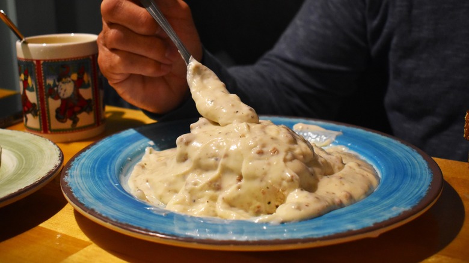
**What's the distance to the mug rim at pixel <58, 36> from the camera position?
[a] 0.17 metres
[b] 0.34 metres
[c] 0.70 metres**
c

**At what distance from the camera does the white ceramic mug at pixel <61, 86> appear?
[a] 0.40 metres
[b] 0.66 metres**
b

**Given the surface at <321, 132> and the surface at <423, 123>, return the one closer to the camera.
[a] the surface at <321, 132>
[b] the surface at <423, 123>**
a

**Out of the surface at <242, 211> and the surface at <313, 111>, which one is the farther away?
[a] the surface at <313, 111>
[b] the surface at <242, 211>**
a

**Distance from the white ceramic mug at pixel <61, 86> to the mug rim at pixel <58, 36>?
[a] 0.07 metres
[b] 0.13 metres**
a

